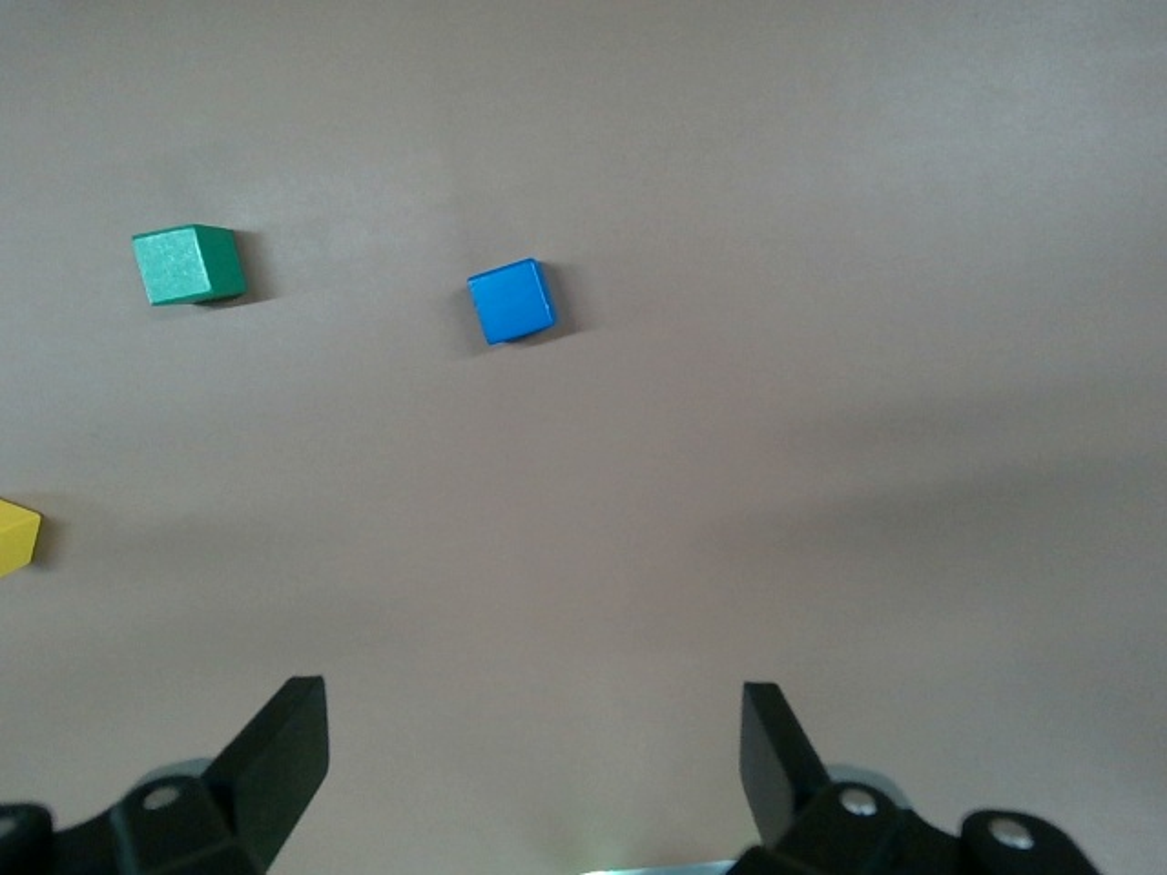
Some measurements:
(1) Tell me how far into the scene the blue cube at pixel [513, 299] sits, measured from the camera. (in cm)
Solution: 49.3 centimetres
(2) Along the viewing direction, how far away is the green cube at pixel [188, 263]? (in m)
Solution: 0.497 metres
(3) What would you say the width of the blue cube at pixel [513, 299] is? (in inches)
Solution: 2.0 inches
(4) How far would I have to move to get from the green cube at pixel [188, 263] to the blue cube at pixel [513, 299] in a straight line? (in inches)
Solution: 9.2 inches
